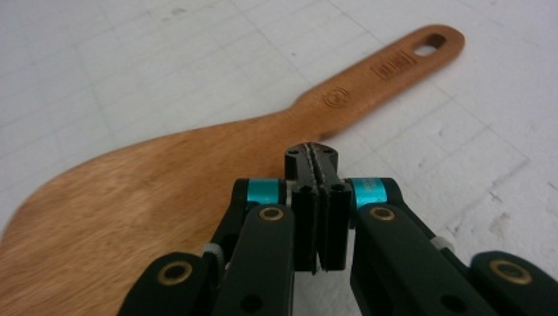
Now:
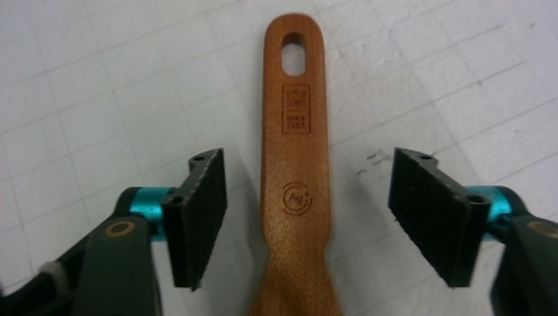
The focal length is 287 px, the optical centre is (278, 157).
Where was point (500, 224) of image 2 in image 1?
on the gripper
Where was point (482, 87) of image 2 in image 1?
out of view
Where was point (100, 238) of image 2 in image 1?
on the gripper
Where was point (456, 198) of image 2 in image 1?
on the gripper
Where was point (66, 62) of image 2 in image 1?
out of view
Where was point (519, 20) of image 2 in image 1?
out of view
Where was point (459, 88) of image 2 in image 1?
out of view
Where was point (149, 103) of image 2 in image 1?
[39, 13]
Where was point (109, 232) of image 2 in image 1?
on the gripper
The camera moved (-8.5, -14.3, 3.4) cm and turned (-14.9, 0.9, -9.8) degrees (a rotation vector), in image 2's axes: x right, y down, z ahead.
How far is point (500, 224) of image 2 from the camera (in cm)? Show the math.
Same point in image 1: it moves with the camera, so can't triangulate
Estimated depth ≈ 6.3 cm
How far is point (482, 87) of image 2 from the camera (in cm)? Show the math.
Same point in image 1: out of view, so can't triangulate
Estimated depth ≈ 12.0 cm
